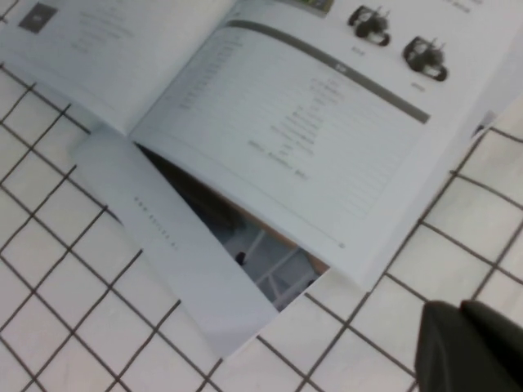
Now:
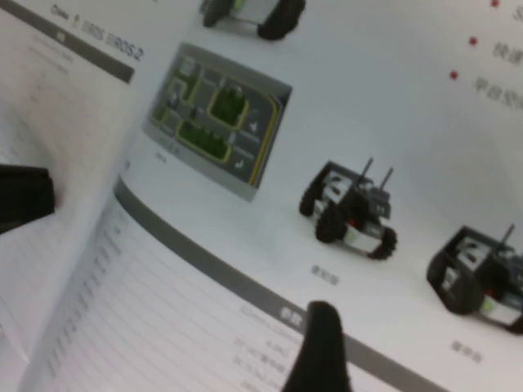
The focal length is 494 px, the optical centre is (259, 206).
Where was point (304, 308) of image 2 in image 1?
[347, 64]
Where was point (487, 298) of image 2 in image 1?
[426, 65]
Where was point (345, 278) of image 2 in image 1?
[367, 52]
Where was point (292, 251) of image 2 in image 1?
[341, 40]
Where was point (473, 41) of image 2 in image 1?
out of view
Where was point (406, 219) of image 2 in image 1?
[396, 31]
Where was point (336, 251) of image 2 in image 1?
[363, 41]
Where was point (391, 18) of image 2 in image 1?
out of view
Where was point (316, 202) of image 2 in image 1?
[355, 21]
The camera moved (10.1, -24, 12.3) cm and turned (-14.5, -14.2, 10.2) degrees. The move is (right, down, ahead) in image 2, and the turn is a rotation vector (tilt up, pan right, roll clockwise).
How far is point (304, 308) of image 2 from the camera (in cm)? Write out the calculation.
Same point in image 1: (347, 64)
Lens distortion: small
With the camera's turn undone = (347, 64) rotated by (14.5, 14.2, -10.2) degrees = (456, -133)
Parallax in y = -133 − 308 = -441 px
Pixels from centre = -133 − 206 = -339 px
Depth = (focal length × move down − pixels from centre × move ahead) ÷ parallax = (494 × (-24) − (-339) × 12.3) ÷ (-441) = (-11856 − (-4169.7)) ÷ (-441) = -7686.3 ÷ (-441) = 17.4 cm
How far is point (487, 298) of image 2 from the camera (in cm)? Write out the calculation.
Same point in image 1: (426, 65)
Lens distortion: small
With the camera's turn undone = (426, 65) rotated by (14.5, 14.2, -10.2) degrees = (563, -164)
Parallax in y = -164 − 298 = -462 px
Pixels from centre = -164 − 206 = -370 px
Depth = (focal length × move down − pixels from centre × move ahead) ÷ parallax = (494 × (-24) − (-370) × 12.3) ÷ (-462) = (-11856 − (-4551)) ÷ (-462) = -7305 ÷ (-462) = 15.8 cm
